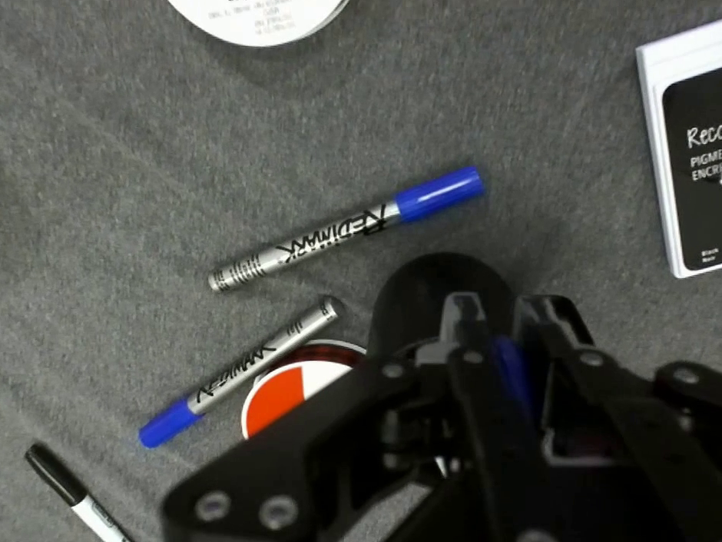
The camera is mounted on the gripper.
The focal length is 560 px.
farthest of the spot at pixel (453,229) and the spot at pixel (613,32)	The spot at pixel (453,229).
the spot at pixel (521,158) depth value	11.3 inches.
estimated depth of the spot at pixel (632,347)	12.9 inches.
the spot at pixel (36,306) rearward offset from the spot at pixel (448,68)	3.4 inches.
the spot at pixel (555,151) depth value	11.2 inches.
